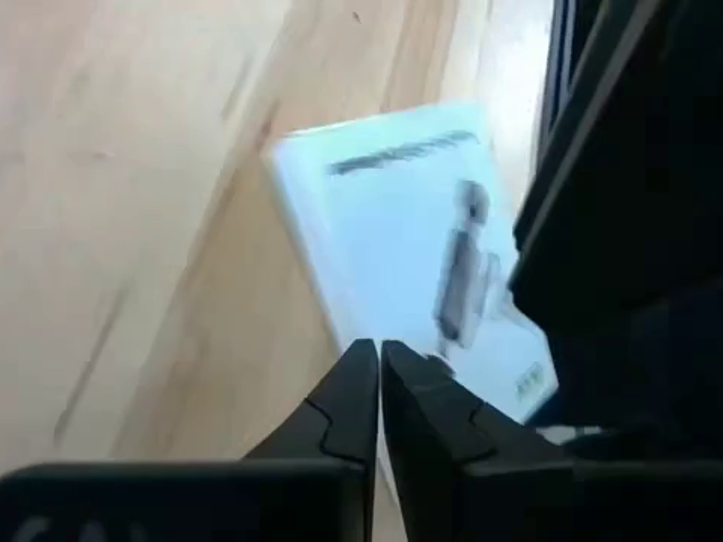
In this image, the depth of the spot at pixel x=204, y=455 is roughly five inches.
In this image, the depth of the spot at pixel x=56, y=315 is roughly four inches.
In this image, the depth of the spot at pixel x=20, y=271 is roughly four inches.
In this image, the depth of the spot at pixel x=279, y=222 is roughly six inches.
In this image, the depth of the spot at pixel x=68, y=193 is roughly four inches.
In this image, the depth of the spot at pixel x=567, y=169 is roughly three inches.
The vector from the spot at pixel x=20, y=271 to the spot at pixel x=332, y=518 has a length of four inches.
